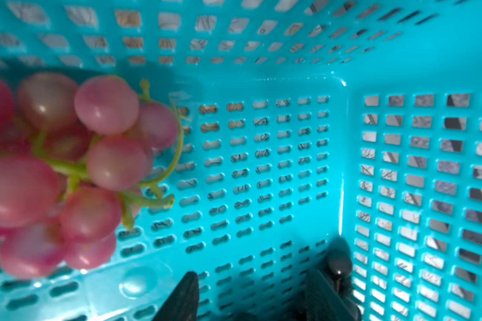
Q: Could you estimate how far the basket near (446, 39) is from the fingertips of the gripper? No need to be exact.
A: 13 cm
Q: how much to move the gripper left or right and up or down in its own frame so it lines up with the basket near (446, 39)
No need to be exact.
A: 8 cm to the right, 8 cm up
